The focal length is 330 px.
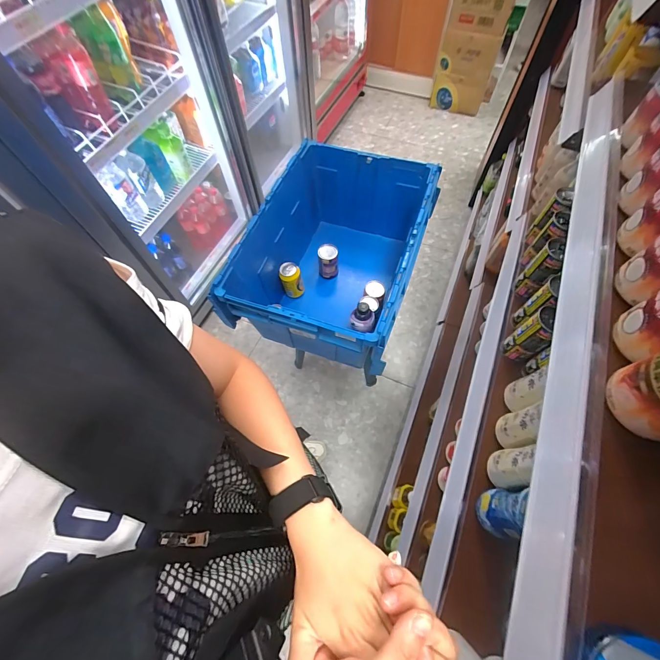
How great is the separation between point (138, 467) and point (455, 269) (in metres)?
1.496

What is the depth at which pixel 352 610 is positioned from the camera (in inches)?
9.80

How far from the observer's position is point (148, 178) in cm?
112.9

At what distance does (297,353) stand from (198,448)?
1.224 meters

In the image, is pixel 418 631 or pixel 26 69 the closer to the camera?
pixel 418 631

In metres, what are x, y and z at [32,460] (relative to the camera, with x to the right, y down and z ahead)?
(-0.145, 0.064, 0.160)

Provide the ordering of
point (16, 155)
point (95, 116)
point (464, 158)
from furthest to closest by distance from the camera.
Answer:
point (464, 158)
point (95, 116)
point (16, 155)

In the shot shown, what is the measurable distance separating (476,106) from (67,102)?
7.498 ft

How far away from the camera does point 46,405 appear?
167 mm

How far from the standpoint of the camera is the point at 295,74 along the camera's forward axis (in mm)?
1767

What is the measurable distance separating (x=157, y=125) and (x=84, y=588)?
136.0cm

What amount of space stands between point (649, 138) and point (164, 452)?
610mm

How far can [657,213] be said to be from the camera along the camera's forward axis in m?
0.334

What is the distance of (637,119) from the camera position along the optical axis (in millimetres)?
426

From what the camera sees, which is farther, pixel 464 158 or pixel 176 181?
pixel 464 158

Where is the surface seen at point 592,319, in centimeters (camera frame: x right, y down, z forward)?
(28.6, -1.1, 35.6)

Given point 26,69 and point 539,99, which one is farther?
point 539,99

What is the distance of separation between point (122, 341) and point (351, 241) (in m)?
1.096

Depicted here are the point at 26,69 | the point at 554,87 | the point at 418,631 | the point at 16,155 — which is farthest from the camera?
the point at 554,87

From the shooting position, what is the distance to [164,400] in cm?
21.7

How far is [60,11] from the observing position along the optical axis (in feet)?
2.454

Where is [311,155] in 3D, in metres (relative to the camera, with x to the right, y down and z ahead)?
(-0.059, -0.543, 1.019)

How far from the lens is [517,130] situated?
53.24 inches
